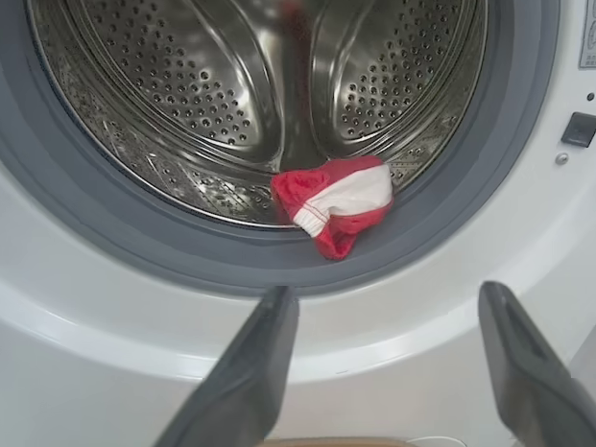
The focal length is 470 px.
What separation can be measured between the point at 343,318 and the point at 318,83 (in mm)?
350

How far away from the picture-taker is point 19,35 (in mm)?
272

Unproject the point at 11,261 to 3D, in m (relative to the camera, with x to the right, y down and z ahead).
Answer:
(-0.178, 0.024, 0.326)

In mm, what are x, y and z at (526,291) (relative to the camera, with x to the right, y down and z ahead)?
(173, 53, 329)

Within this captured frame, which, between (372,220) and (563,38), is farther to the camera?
(372,220)

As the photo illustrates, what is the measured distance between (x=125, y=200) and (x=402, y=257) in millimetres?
196

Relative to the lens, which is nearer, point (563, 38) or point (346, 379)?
point (563, 38)

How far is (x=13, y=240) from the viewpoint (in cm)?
31.7

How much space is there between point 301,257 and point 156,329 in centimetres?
11.9

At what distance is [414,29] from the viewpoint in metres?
0.530

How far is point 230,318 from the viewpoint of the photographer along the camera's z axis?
364mm

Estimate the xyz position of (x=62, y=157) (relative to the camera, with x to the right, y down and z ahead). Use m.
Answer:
(-0.137, -0.039, 0.302)

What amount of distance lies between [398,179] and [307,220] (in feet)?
0.266

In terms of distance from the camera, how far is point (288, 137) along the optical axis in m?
0.660

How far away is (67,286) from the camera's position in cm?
33.9

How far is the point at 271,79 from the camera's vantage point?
61.6 centimetres

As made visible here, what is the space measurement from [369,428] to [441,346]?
11.7cm

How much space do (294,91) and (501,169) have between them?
387 mm

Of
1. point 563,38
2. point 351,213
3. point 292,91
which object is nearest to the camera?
point 563,38

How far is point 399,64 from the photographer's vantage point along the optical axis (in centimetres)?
55.6

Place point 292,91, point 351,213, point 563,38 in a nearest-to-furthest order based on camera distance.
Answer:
point 563,38 → point 351,213 → point 292,91

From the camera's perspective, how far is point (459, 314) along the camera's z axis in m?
0.356

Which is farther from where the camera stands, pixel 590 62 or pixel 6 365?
pixel 6 365
